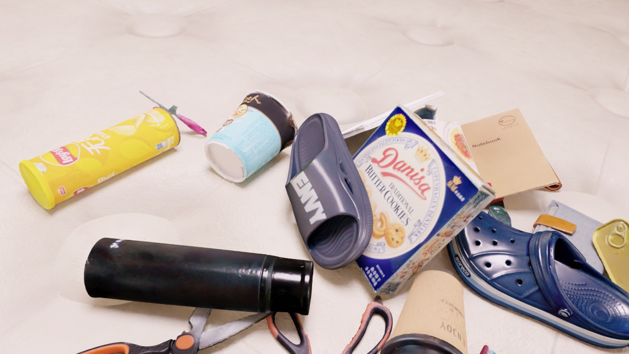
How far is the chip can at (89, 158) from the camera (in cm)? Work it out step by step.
Edge pixels: (28, 190), (173, 117)
Real span across the line of sight ≈ 23.7 cm
Apparent span = √((173 - 28)² + (190 - 117)²) = 162 px
Focal length ≈ 450 px
Distance = focal length · real span / apparent span = 450 · 23.7 / 162 = 65.8 cm
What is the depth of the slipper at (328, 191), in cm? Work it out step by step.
Edge pixels: (304, 121), (351, 263)
Real span across the line of sight ≈ 20.4 cm
Apparent span = √((351 - 304)² + (263 - 121)²) = 150 px
Distance = focal length · real span / apparent span = 450 · 20.4 / 150 = 61.2 cm
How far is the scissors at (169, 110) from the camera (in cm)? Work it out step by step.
Edge pixels: (141, 90), (205, 135)
Real span across the line of sight ≈ 13.0 cm
Apparent span = √((205 - 141)² + (135 - 90)²) = 78 px
Distance = focal length · real span / apparent span = 450 · 13.0 / 78 = 75.0 cm
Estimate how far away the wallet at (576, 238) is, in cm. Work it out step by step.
Edge pixels: (534, 225), (604, 268)
Real span across the line of sight ≈ 12.0 cm
Apparent span = √((604 - 534)² + (268 - 225)²) = 82 px
Distance = focal length · real span / apparent span = 450 · 12.0 / 82 = 65.9 cm
